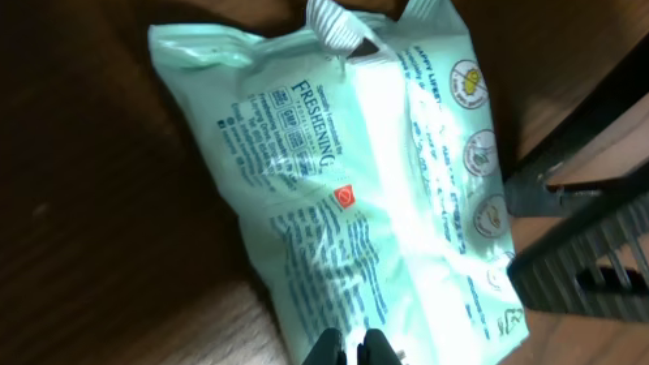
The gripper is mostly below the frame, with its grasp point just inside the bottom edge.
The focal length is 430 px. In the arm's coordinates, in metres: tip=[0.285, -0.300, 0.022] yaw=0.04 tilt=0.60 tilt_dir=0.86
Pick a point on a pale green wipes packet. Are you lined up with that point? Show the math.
Pale green wipes packet: at (347, 141)
Where the gripper would land if lowered vertically: (322, 335)
Gap right in the image ≈ 0.003 m
Gap up in the image ≈ 0.048 m
Image right, in the arm's axes = (cos(yaw), sin(yaw)) = (cos(0.04), sin(0.04)) = (0.999, 0.040)
Image up, in the arm's axes = (-sin(yaw), cos(yaw)) = (-0.040, 0.999)
Move = gap right × image right + gap up × image up = 0.003 × (0.999, 0.040) + 0.048 × (-0.040, 0.999) = (0.001, 0.048) m
Goal = tip + move = (0.285, -0.300) + (0.001, 0.048) = (0.286, -0.252) m
Length of the move = √(0.001² + 0.048²) = 0.048 m
Lined up (within 0.02 m)? 0.048 ≥ 0.02, so no
